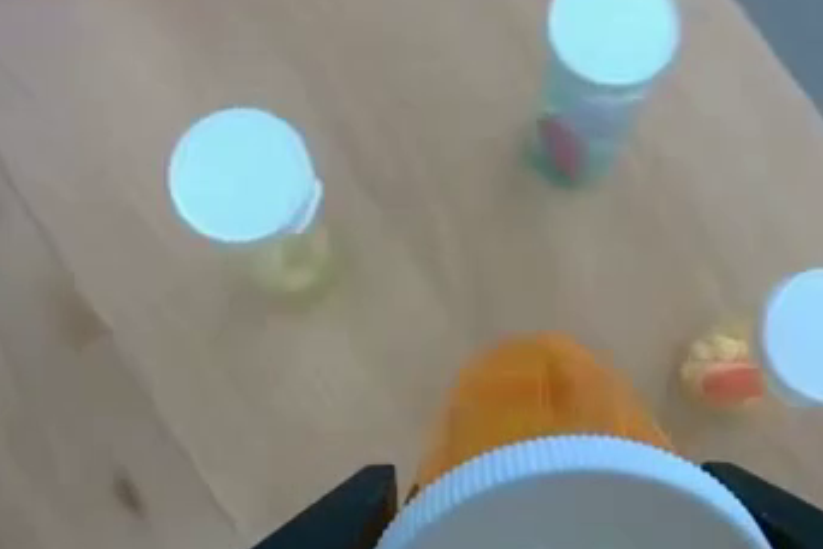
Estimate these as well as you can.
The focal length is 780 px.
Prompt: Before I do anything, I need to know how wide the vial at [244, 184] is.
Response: 0.02 m

